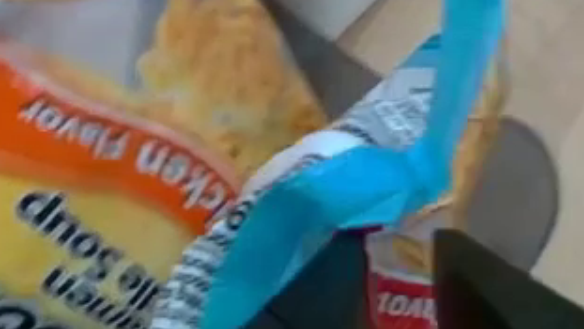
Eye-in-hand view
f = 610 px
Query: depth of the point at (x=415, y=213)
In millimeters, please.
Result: 96
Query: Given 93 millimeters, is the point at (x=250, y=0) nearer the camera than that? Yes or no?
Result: No
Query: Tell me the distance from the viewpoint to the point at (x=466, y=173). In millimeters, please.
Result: 102
